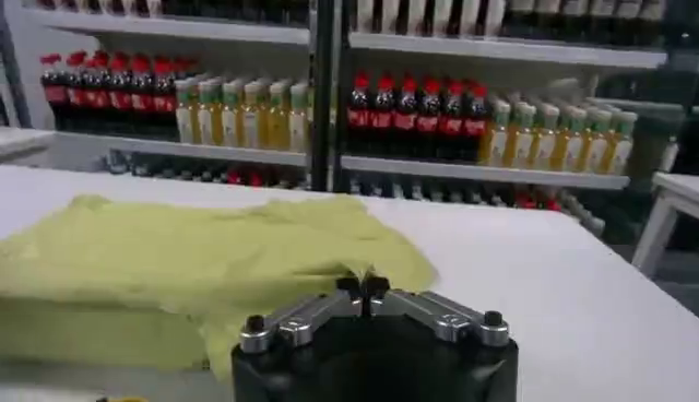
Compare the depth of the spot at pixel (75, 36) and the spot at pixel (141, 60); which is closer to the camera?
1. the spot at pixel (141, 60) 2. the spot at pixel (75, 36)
1.
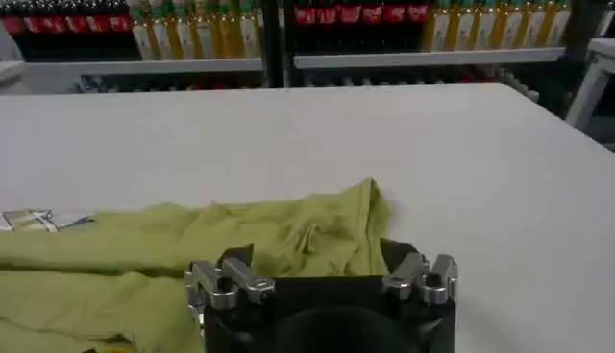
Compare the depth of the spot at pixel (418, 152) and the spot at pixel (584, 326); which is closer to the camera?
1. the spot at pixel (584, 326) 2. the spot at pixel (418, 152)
1.
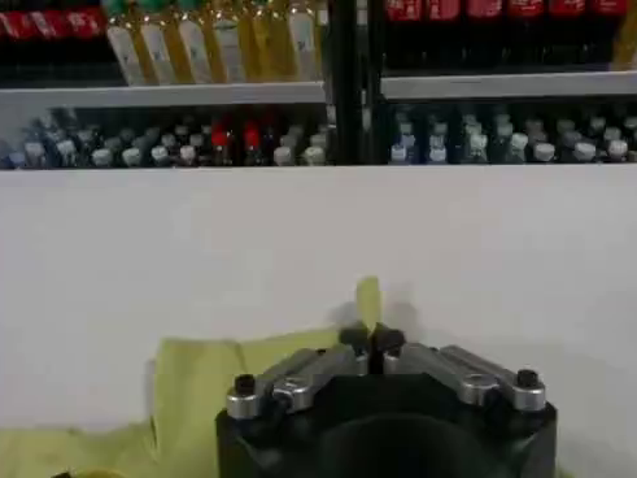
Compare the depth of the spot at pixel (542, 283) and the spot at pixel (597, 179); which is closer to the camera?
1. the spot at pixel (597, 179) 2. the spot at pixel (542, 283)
2.
